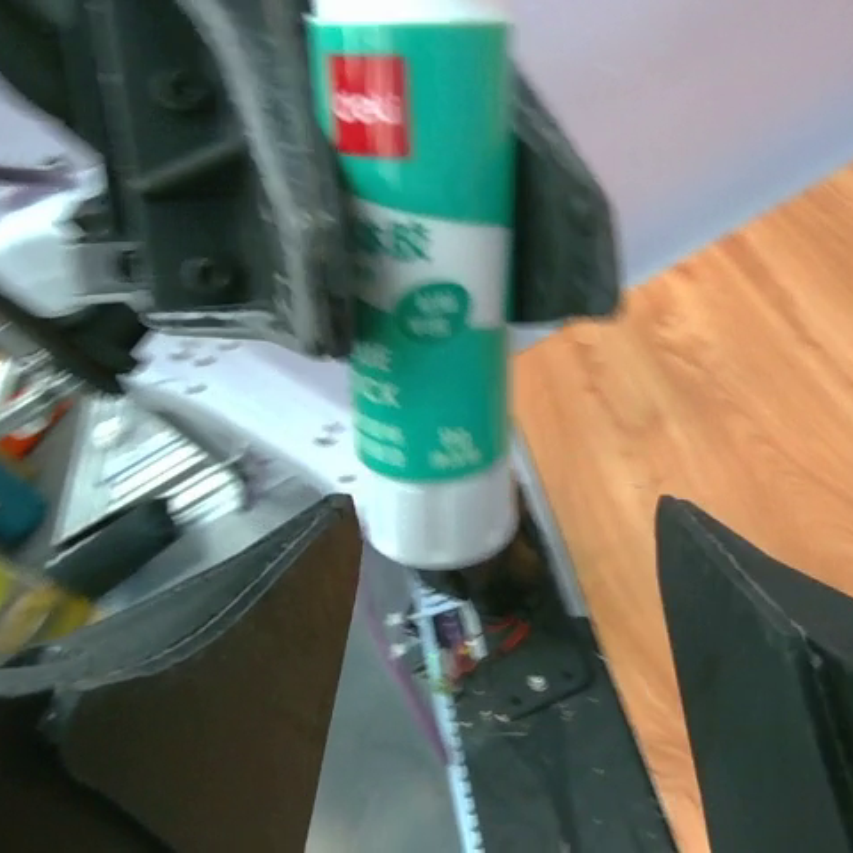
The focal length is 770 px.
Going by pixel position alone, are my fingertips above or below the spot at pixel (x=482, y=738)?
above

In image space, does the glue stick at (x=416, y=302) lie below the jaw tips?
no

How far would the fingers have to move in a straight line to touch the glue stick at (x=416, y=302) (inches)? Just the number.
3.0

